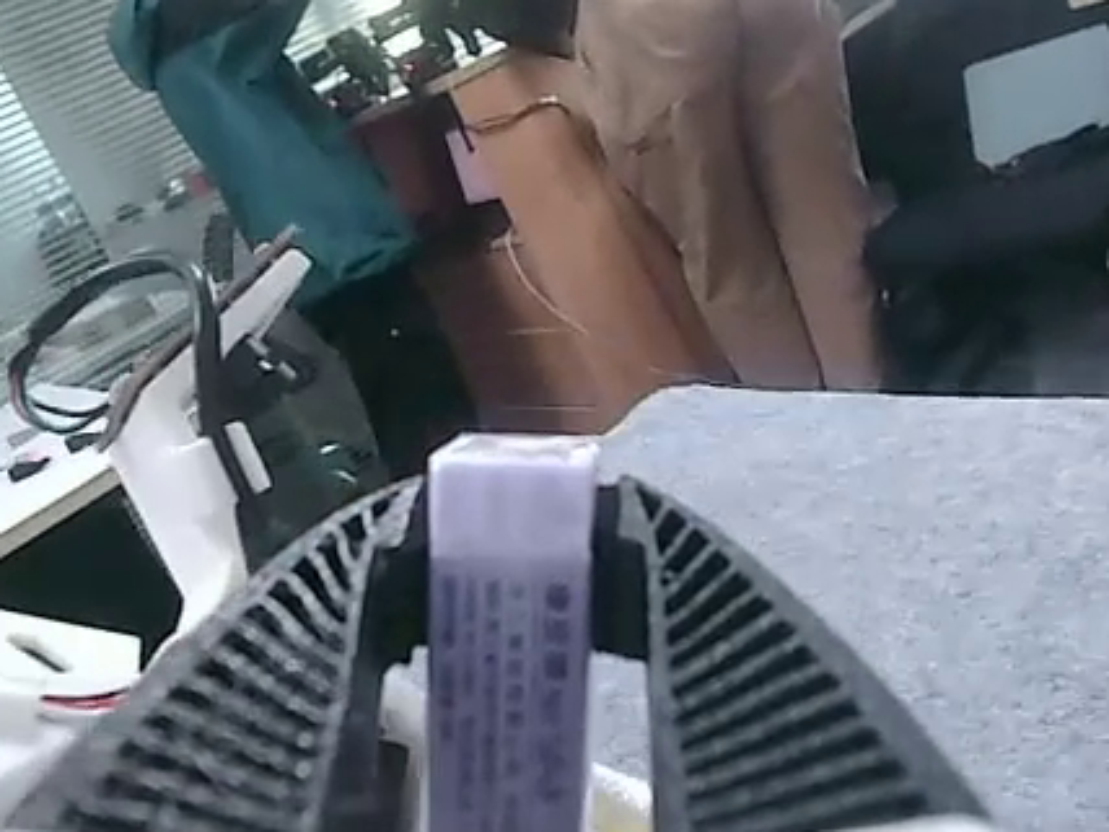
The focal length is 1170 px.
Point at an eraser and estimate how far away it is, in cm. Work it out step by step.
Position in the image: (509, 675)
Edge pixels: (428, 689), (589, 691)
Size in the image = sqrt((589 - 428)^2 + (691 - 689)^2) = 161 px
True size ≈ 1.7 cm
Depth = focal length * true size / size in the image = 1170 * 1.7 / 161 = 12.4 cm
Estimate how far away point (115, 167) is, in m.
2.59
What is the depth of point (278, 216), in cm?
178.8
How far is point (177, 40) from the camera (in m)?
1.71
